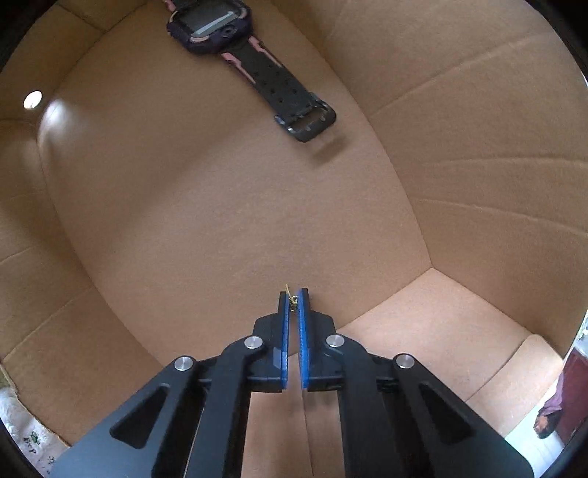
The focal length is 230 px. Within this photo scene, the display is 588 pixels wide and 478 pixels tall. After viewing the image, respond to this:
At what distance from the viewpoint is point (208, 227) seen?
0.387 ft

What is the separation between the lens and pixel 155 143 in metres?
0.102

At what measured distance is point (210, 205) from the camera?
11.5 cm

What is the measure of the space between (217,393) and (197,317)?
8.9 centimetres

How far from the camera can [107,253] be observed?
116mm

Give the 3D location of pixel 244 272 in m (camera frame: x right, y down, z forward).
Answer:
(-0.026, 0.016, 0.126)

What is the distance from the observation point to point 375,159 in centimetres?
11.5

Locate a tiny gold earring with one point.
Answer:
(293, 300)

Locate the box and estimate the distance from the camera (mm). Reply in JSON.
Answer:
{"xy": [221, 202], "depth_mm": 115}

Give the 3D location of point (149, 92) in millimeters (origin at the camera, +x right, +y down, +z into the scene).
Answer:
(-84, -90, 92)

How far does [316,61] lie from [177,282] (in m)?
0.154

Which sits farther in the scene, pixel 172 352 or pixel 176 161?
pixel 172 352

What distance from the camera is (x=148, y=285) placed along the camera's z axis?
4.89 inches

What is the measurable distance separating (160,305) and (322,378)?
116 mm

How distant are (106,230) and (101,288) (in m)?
0.048

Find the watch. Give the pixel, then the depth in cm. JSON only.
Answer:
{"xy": [279, 85], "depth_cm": 9.4}

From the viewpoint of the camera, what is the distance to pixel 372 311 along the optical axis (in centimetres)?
14.0

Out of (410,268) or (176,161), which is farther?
(410,268)

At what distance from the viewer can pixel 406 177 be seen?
0.371 feet

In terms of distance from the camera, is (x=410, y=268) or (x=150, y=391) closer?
(x=150, y=391)
